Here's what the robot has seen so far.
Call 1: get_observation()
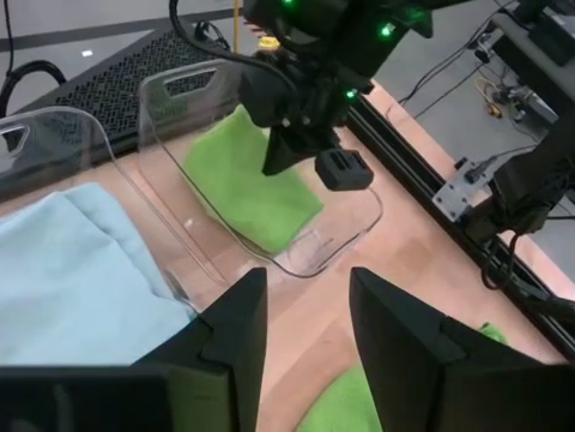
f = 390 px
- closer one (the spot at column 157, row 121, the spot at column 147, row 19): spot at column 157, row 121
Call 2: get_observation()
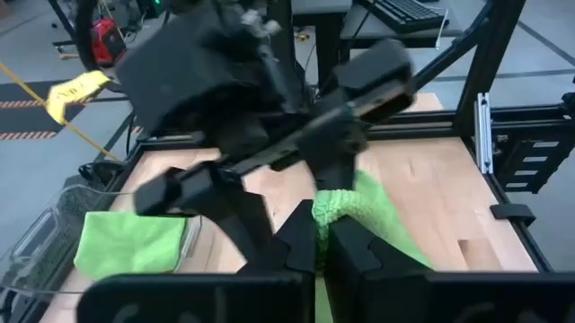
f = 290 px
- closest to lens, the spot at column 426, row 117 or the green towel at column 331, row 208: green towel at column 331, row 208
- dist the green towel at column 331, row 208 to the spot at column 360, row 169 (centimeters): 50.9
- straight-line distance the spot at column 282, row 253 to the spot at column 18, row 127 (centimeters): 370.3
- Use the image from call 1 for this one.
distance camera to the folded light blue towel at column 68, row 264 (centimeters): 30.7
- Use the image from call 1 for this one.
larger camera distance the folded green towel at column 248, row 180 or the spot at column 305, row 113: folded green towel at column 248, row 180
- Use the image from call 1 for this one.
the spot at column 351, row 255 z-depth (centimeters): 52.2
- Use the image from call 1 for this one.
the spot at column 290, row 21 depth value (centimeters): 29.3
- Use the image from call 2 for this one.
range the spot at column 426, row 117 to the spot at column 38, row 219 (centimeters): 75.2
